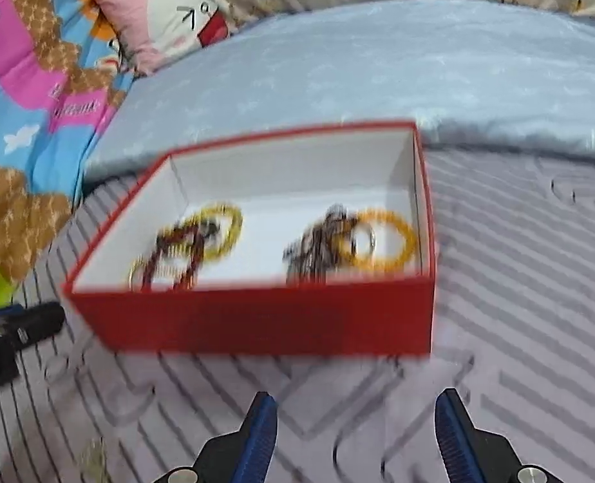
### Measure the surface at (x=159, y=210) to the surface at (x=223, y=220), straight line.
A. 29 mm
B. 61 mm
B

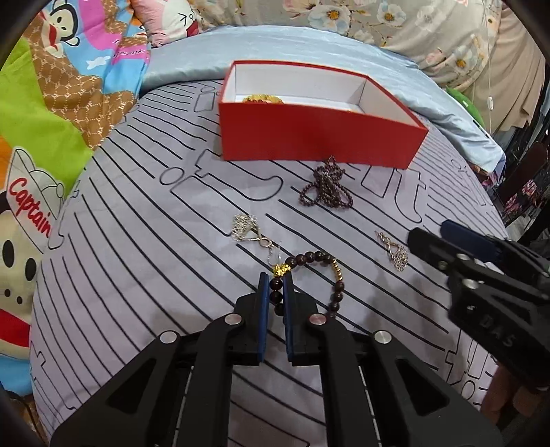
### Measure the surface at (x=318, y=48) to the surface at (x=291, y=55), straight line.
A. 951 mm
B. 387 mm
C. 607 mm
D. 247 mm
D

